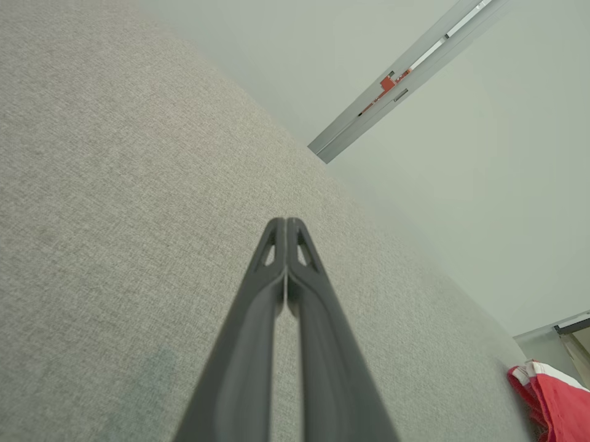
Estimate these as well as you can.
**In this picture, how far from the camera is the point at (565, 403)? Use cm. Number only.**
40.9

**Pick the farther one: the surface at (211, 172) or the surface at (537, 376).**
surface at (537, 376)

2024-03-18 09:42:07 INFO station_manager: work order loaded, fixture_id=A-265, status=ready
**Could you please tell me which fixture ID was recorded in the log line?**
A-265

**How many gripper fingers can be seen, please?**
Two fingers.

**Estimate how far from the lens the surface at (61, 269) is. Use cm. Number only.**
14.0

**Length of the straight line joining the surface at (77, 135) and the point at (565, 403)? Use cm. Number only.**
63.3

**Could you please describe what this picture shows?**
A grey two-fingered gripper points out over a speckled, light grey surface, with a pale wall behind it, a metallic strip at the top and a red and white item at the lower right.

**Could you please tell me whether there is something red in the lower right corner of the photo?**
Yes, there is something red in the lower right corner.

